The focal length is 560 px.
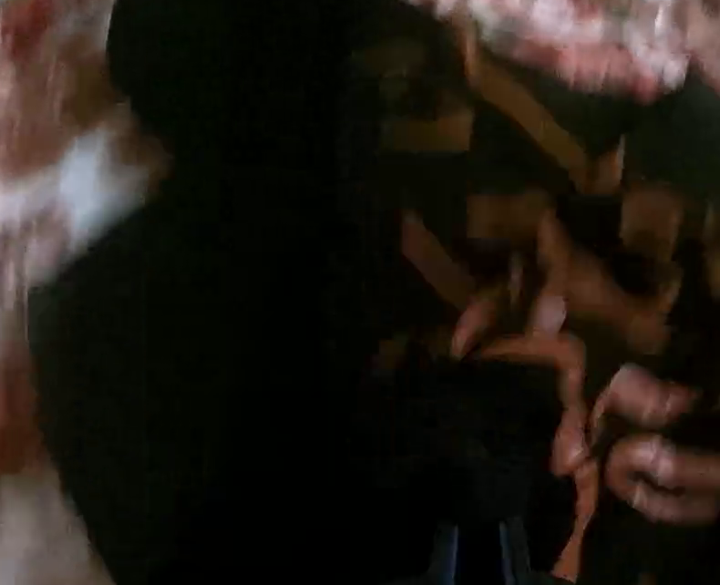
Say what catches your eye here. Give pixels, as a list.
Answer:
- black garment [249, 366]

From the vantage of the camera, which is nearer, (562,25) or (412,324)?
(412,324)

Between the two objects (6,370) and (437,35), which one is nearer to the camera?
(6,370)

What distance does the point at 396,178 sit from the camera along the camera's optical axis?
0.283 m

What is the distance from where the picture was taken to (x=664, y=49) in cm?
52.2

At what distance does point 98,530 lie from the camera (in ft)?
0.581

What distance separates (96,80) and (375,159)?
247 millimetres

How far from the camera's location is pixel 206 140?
308 mm

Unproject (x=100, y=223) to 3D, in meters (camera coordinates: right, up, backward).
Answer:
(-0.147, 0.044, -0.291)

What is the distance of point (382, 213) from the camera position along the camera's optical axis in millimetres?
266

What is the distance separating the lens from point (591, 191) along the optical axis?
0.934 ft

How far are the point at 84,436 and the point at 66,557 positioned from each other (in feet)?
0.158

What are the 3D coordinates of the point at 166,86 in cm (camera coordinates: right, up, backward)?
(-13.2, 14.0, -34.1)

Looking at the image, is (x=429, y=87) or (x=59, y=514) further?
(x=429, y=87)

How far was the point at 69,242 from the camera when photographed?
0.281m

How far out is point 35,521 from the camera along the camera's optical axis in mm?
187

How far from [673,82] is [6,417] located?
58.9 centimetres

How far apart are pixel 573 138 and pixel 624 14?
385mm
